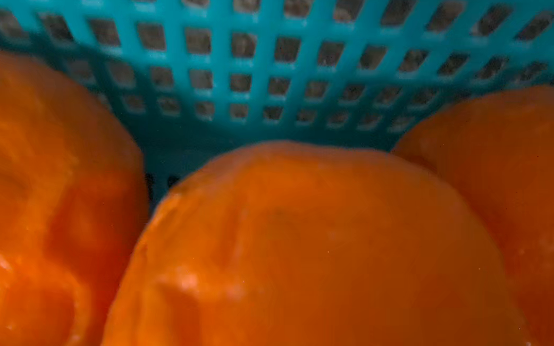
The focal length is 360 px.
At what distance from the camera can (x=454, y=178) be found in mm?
92

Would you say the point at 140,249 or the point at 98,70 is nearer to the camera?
the point at 140,249

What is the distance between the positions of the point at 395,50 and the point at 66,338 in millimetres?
103

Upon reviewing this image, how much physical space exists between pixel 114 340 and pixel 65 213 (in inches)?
0.99

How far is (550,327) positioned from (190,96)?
11.1 cm

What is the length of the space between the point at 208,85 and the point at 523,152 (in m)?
0.089

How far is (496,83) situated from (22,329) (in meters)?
0.136

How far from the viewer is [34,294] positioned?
63 mm

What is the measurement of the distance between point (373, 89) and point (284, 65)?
0.097 ft

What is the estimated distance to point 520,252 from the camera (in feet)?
0.266

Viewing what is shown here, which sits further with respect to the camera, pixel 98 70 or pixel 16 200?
pixel 98 70

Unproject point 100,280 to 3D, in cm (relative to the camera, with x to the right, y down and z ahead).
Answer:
(-3.8, 2.2, 7.3)

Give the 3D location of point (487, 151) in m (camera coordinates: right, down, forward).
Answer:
(0.052, -0.004, 0.092)

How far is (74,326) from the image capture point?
70 millimetres

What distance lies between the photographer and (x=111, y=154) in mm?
82

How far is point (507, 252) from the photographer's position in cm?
8.2

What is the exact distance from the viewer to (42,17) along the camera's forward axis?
0.087m

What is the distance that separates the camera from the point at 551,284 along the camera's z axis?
0.266 ft

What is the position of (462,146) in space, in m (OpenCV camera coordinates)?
(0.047, -0.006, 0.095)

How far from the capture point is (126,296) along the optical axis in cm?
6.2
